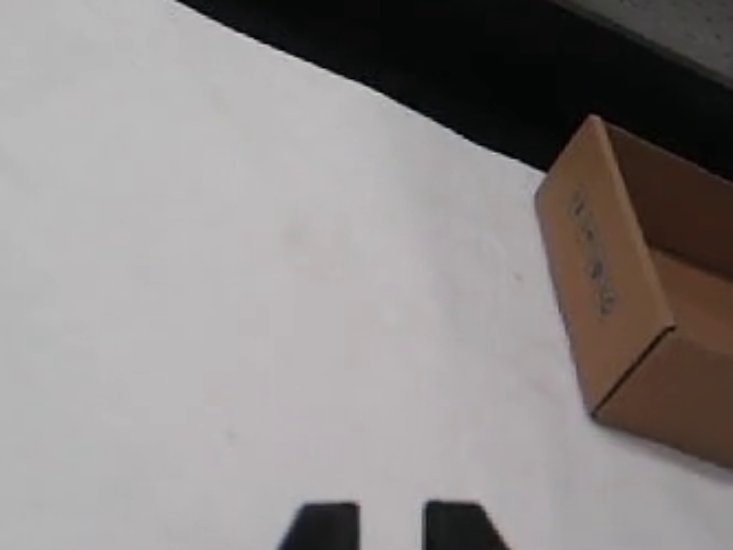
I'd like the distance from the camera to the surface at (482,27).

Roughly 0.586 metres.

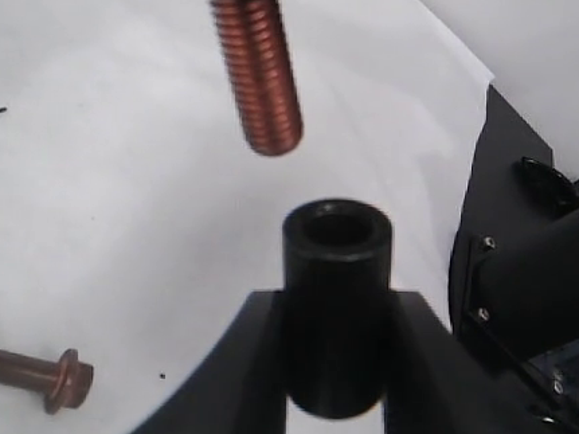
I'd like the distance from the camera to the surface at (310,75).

Roughly 0.416 metres.

